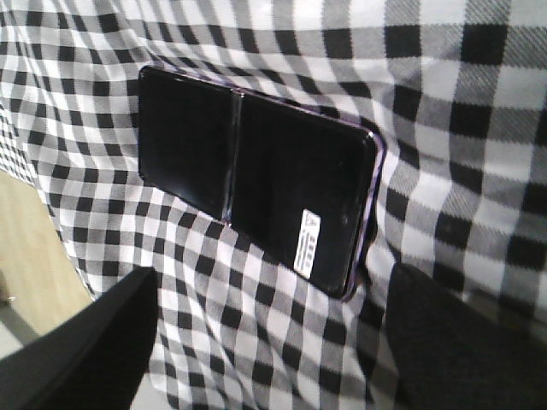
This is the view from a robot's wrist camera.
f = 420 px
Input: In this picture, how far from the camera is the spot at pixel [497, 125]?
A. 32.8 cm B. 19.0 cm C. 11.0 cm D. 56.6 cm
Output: C. 11.0 cm
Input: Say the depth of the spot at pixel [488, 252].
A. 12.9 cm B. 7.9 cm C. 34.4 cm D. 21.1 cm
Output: A. 12.9 cm
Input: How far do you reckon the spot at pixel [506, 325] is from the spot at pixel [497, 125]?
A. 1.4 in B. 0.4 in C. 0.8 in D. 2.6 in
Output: D. 2.6 in
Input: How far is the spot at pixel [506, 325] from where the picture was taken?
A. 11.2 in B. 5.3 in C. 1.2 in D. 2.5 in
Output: B. 5.3 in
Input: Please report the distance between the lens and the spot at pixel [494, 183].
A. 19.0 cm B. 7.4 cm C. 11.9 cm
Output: C. 11.9 cm
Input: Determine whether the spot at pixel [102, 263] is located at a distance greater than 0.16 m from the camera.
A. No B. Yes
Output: B. Yes
